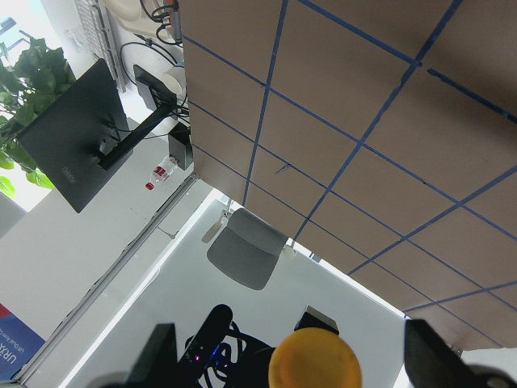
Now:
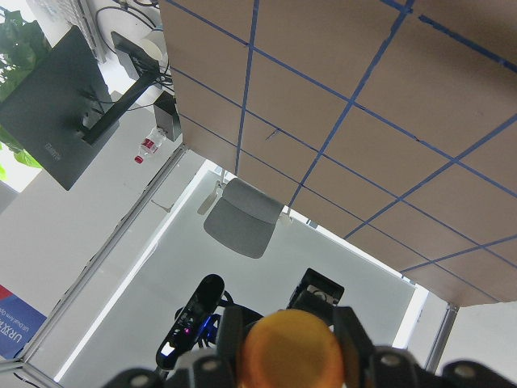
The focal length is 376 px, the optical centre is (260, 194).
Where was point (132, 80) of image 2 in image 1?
[150, 110]
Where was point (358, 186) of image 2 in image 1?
[364, 223]
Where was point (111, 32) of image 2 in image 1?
[133, 65]
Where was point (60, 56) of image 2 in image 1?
[85, 86]
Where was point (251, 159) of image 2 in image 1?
[260, 191]
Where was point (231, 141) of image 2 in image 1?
[241, 172]
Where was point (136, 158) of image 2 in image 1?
[147, 185]
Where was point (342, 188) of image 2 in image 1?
[348, 225]
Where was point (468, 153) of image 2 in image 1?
[472, 198]
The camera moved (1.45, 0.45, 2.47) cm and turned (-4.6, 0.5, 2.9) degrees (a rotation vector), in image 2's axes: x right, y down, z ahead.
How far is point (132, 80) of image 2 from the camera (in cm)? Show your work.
Same point in image 1: (150, 110)
Lens distortion: small
Corrected for the turn = (150, 110) rotated by (4.6, -0.5, -2.9) degrees = (139, 83)
Disparity in x = 139 − 132 = 7 px, too small to triangulate
Estimated depth ≈ 138.0 cm
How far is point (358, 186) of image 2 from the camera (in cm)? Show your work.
Same point in image 1: (364, 223)
Lens distortion: small
Corrected for the turn = (364, 223) rotated by (4.6, -0.5, -2.9) degrees = (361, 188)
Disparity in x = 361 − 358 = 3 px, too small to triangulate
Estimated depth ≈ 104.2 cm
